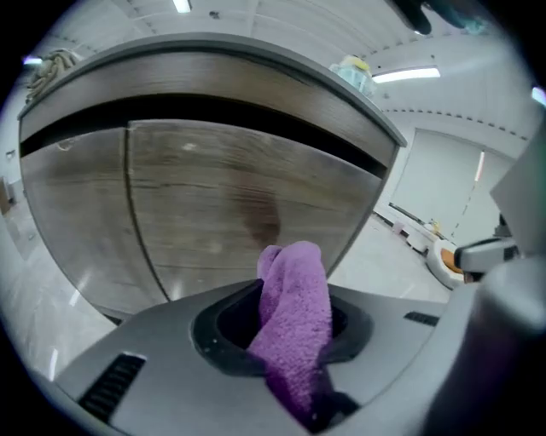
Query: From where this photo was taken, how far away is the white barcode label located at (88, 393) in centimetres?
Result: not visible
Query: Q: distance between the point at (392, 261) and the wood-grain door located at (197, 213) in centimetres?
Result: 189.4 cm
